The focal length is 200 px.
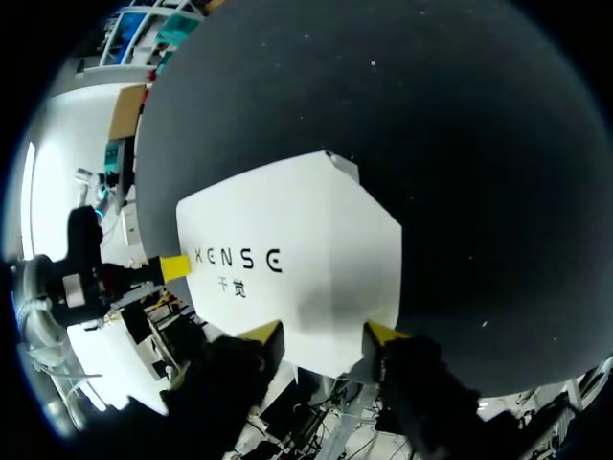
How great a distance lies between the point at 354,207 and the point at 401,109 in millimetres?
79

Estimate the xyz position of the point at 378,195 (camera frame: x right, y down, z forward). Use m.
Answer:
(0.039, -0.034, 0.127)

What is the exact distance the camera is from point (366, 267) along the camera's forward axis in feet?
0.346

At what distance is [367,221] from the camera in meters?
0.101

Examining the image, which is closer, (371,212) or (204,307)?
(371,212)

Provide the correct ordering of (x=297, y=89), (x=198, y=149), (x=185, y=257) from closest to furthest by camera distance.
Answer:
1. (x=297, y=89)
2. (x=185, y=257)
3. (x=198, y=149)

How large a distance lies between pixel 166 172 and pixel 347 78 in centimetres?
35.8

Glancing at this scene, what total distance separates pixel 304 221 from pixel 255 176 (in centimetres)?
4.7

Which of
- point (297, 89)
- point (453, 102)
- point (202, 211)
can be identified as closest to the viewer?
point (453, 102)

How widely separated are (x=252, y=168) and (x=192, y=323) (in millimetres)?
2823

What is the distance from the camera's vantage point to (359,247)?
0.340 ft

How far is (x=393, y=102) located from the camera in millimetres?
103

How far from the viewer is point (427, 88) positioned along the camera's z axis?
0.290ft

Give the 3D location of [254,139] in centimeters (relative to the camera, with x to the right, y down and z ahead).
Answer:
(-6.3, -10.1, 16.4)

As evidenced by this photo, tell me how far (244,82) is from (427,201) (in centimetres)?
21.6

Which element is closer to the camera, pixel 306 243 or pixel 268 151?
pixel 306 243

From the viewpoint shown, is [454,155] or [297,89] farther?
[297,89]

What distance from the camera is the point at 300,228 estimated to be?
0.110 m

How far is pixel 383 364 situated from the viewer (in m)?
0.071

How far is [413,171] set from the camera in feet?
0.366

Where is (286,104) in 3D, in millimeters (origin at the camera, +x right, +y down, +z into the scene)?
(-29, -121, 139)

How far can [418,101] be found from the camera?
95 mm

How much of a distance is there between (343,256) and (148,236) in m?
0.594
